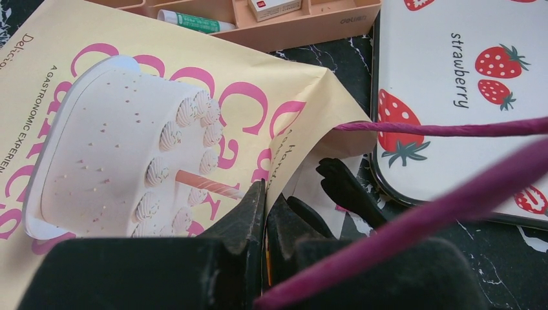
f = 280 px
Please determine how far apart point x=208, y=174 and point x=310, y=192 are. [mm]
Answer:
About 138 mm.
Can you tell if point x=310, y=192 is closer to the camera than point x=150, y=30?
Answer:
No.
Can you see whether point x=123, y=35 or point x=473, y=114 is farther from the camera?
Answer:
Point x=473, y=114.
Kindly provide the distance between point x=270, y=39 and point x=474, y=260. [mm]
Answer:
About 295 mm.
Point x=474, y=260 is how far from the camera (mm)?
Answer:
About 246 mm.
What is the depth value of point x=208, y=174 (mm)?
Answer:
About 150 mm.
how far away is point x=123, y=35 from point x=150, y=30
[mm]
Answer:
About 19 mm.
Quick one: depth of point x=270, y=39 (mm)?
Answer:
About 310 mm.
